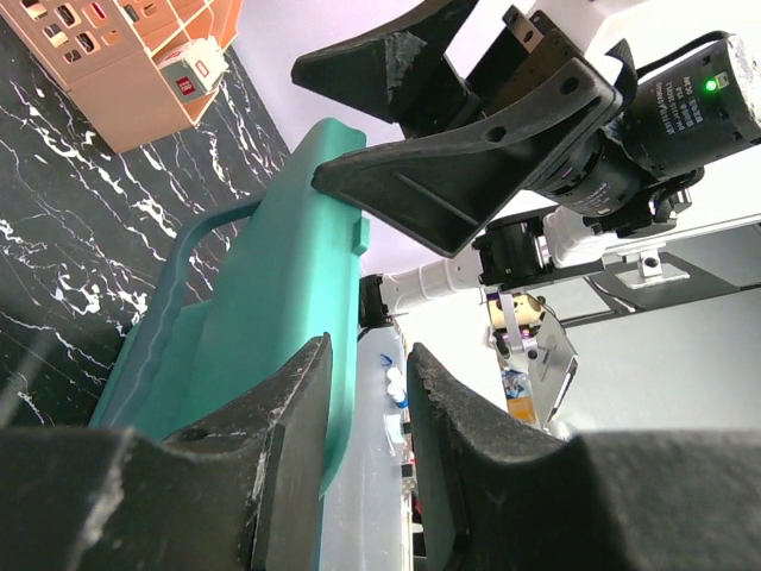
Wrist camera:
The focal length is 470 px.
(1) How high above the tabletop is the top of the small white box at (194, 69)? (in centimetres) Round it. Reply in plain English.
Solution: The top of the small white box at (194, 69) is 12cm above the tabletop.
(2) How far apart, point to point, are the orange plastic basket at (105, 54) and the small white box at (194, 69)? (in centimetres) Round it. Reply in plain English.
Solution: distance from the orange plastic basket at (105, 54) to the small white box at (194, 69) is roughly 7cm
